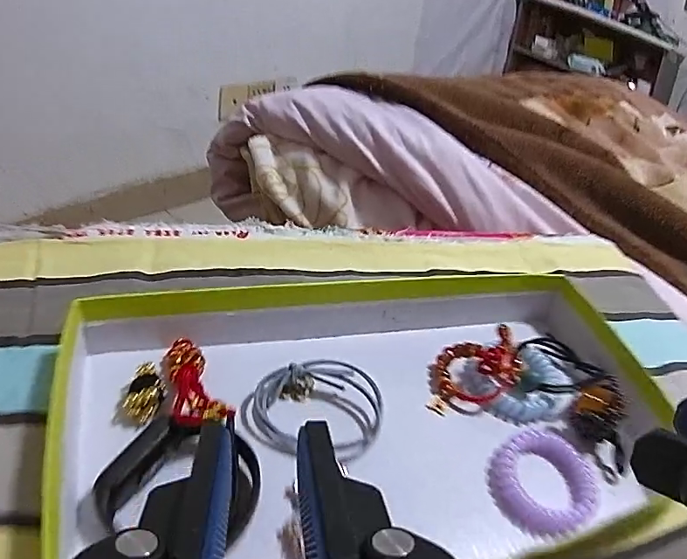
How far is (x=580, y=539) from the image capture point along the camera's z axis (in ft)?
0.55

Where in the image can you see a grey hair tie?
(318,401)

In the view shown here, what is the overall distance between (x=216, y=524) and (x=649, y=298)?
15.59 inches

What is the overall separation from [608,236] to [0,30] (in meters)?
1.09

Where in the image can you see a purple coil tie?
(543, 473)

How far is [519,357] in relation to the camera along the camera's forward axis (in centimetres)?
27.9

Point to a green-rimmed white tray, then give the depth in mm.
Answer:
(60, 382), 187 mm

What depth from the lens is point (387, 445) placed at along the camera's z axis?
0.23 meters

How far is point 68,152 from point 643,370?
1179mm

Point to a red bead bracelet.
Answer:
(470, 369)

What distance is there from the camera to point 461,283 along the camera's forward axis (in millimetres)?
292

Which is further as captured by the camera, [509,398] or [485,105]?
[485,105]

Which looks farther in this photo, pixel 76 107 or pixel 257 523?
pixel 76 107

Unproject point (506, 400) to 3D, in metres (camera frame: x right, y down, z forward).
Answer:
(0.082, 0.058, 0.253)

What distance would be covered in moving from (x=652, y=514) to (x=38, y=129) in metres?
1.20

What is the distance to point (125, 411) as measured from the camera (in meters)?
0.21

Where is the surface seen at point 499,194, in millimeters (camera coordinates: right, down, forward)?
(159, -85, 522)

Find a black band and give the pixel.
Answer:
[174, 472]

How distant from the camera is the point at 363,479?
0.21 m

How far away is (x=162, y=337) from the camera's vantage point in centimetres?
24.7

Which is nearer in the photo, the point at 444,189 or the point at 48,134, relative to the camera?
the point at 444,189

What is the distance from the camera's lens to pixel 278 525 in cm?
18.6
